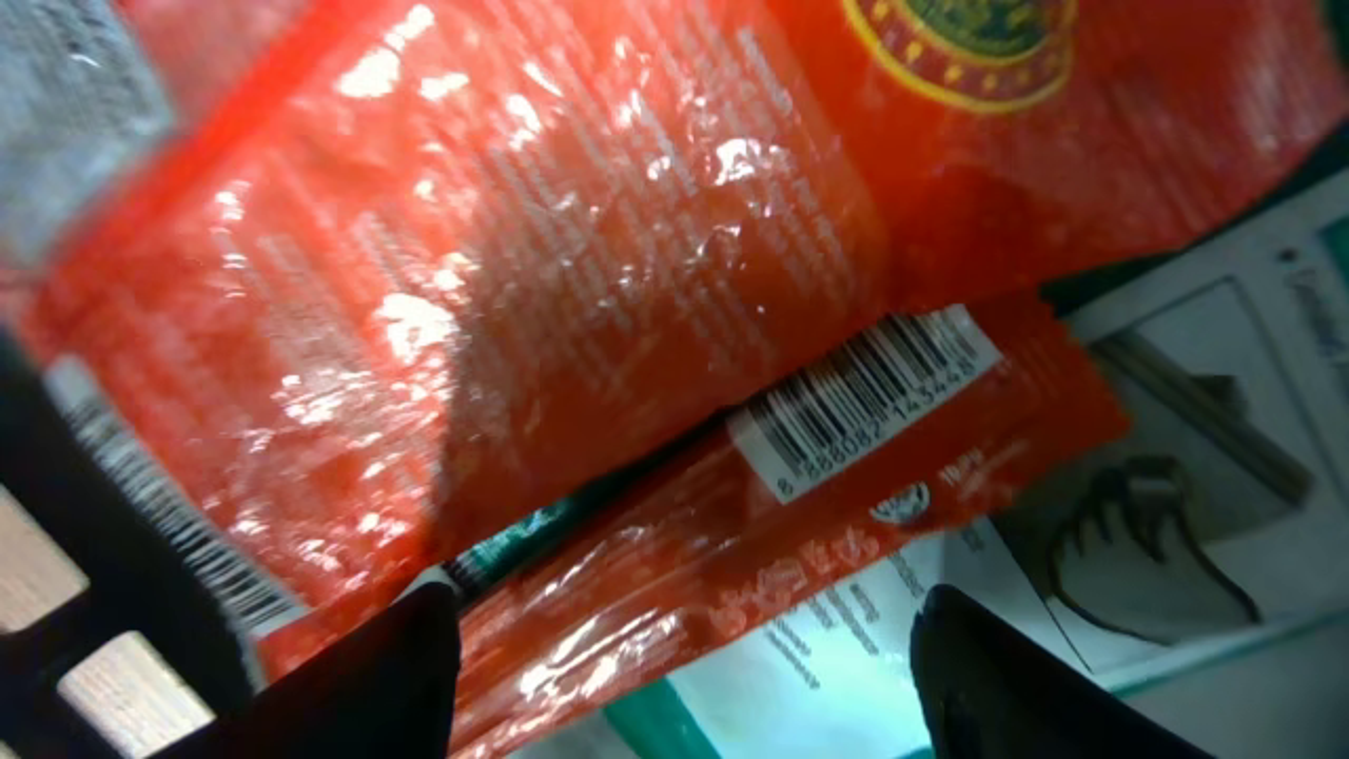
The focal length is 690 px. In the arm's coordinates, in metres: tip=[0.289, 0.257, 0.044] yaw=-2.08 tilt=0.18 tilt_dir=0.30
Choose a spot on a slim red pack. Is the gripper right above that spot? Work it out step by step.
Slim red pack: at (719, 547)
Spot straight below the gripper: (672, 622)
Error right in the image ≈ 0.006 m
Error up in the image ≈ 0.014 m
Image right, in the arm's axes = (cos(yaw), sin(yaw)) = (cos(-2.08), sin(-2.08)) = (-0.487, -0.873)
Image up, in the arm's axes = (-sin(yaw), cos(yaw)) = (0.873, -0.487)
Move = error right × image right + error up × image up = 0.006 × (-0.487, -0.873) + 0.014 × (0.873, -0.487) = (0.009, -0.012) m
New position = tip + move = (0.289, 0.257) + (0.009, -0.012) = (0.298, 0.245) m
Length of the move = √(0.009² + (-0.012)²) = 0.015 m
Lined up (within 0.02 m)? 0.015 < 0.02, so yes
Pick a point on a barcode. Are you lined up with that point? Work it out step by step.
Barcode: at (846, 403)
Spot straight below the gripper: (672, 622)
Error right in the image ≈ 0.020 m
Error up in the image ≈ 0.035 m
Image right, in the arm's axes = (cos(yaw), sin(yaw)) = (cos(-2.08), sin(-2.08)) = (-0.487, -0.873)
Image up, in the arm's axes = (-sin(yaw), cos(yaw)) = (0.873, -0.487)
Move = error right × image right + error up × image up = 0.020 × (-0.487, -0.873) + 0.035 × (0.873, -0.487) = (0.021, -0.035) m
New position = tip + move = (0.289, 0.257) + (0.021, -0.035) = (0.310, 0.222) m
Length of the move = √(0.021² + (-0.035)²) = 0.041 m
Lined up (within 0.02 m)? 0.041 ≥ 0.02, so no
